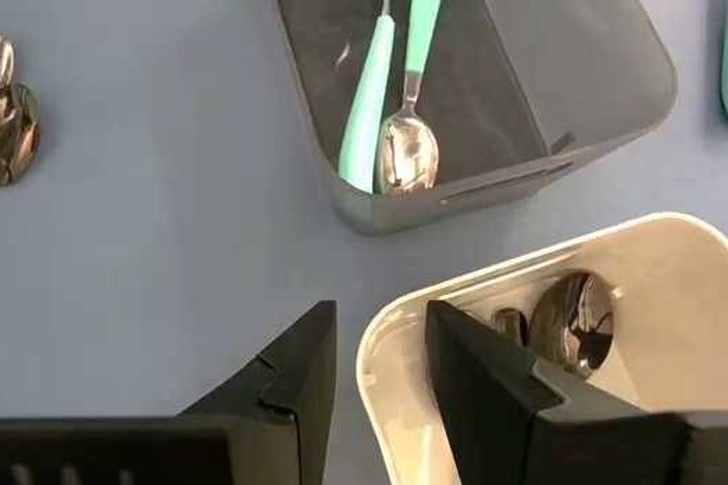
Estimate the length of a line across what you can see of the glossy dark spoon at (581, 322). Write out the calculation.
Real size ≈ 3.5 cm
Opposite edges: (539, 301), (612, 338)
Size in the image = √((612 - 539)² + (338 - 301)²) = 82 px
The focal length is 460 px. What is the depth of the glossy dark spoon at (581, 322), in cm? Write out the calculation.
Depth = focal length · real size / size in the image = 460 · 3.5 / 82 = 19.6 cm
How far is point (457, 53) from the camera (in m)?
0.26
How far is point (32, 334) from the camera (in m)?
0.22
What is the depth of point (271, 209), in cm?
23.7
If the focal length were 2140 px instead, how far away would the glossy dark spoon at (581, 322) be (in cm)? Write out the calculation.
Depth = focal length · real size / size in the image = 2140 · 3.5 / 82 = 91.3 cm
